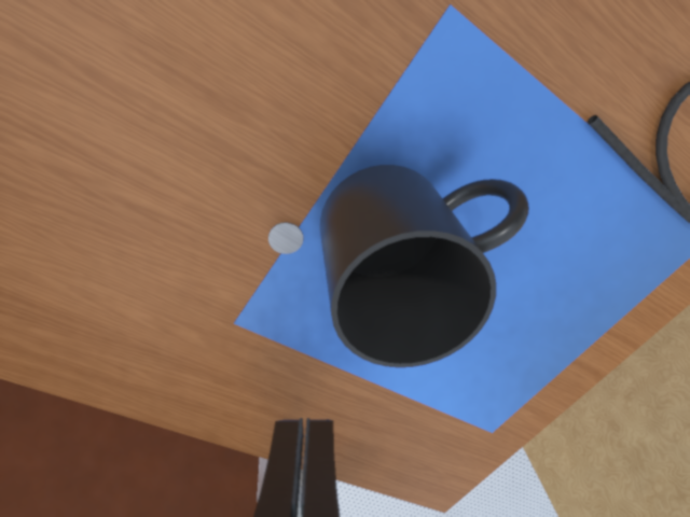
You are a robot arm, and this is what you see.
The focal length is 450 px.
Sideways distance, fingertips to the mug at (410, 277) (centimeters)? right 6.0 cm
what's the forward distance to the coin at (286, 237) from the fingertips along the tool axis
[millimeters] 182 mm
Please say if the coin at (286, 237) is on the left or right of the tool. left
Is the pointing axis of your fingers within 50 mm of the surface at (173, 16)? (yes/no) no
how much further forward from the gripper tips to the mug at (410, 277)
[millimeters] 178 mm
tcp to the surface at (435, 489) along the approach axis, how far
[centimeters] 20.8 cm
